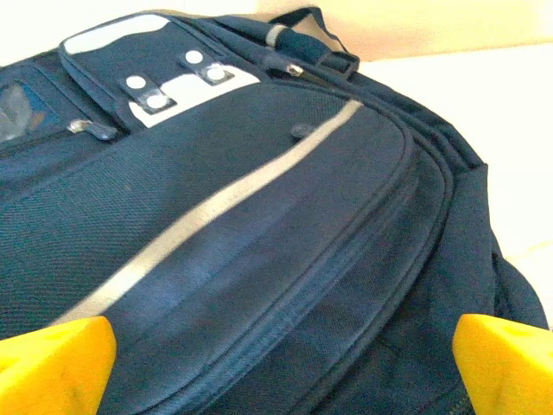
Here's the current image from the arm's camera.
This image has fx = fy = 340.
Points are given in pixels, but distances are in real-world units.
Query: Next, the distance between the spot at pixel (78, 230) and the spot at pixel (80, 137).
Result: Approx. 0.101 meters.
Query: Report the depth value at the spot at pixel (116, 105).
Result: Approx. 0.261 meters.
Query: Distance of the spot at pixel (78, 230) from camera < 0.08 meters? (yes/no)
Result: No.
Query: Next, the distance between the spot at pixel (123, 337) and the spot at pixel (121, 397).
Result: Approx. 0.021 meters.
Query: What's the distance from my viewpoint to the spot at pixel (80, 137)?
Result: Approx. 0.238 meters.
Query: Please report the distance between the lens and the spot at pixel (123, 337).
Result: Approx. 0.129 meters.
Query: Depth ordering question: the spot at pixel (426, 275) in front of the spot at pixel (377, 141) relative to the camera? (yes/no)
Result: Yes.
